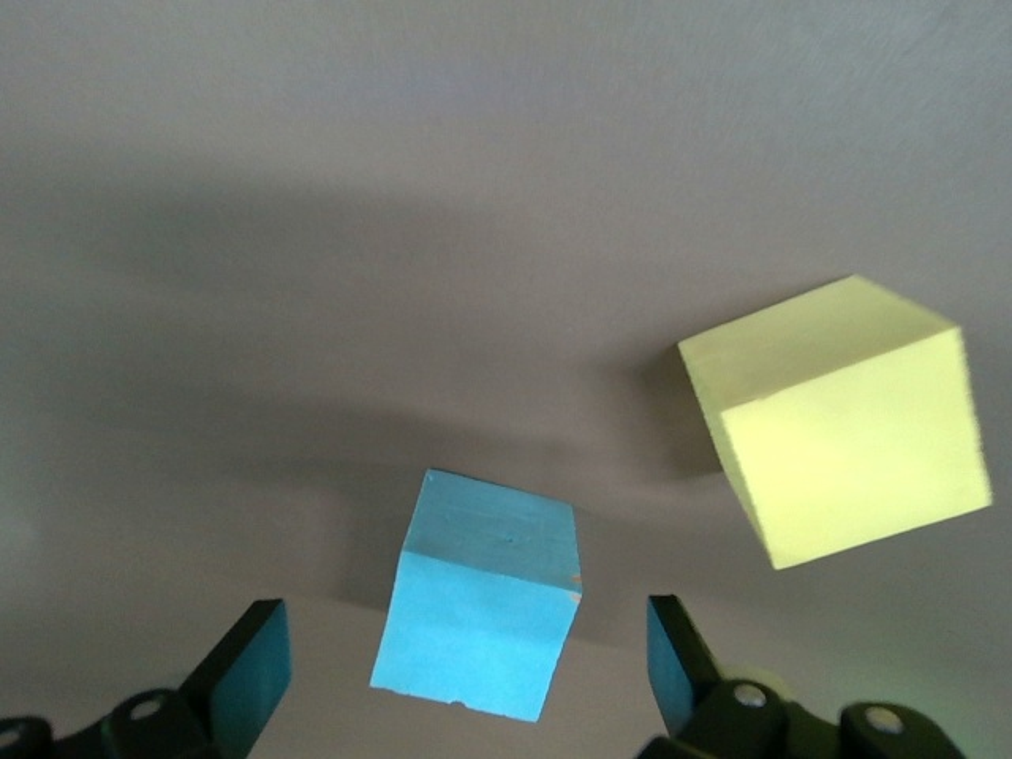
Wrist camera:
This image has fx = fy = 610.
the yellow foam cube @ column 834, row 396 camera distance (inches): 7
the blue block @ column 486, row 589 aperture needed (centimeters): 6
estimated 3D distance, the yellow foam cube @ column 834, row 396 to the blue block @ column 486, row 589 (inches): 5
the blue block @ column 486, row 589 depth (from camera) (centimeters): 20
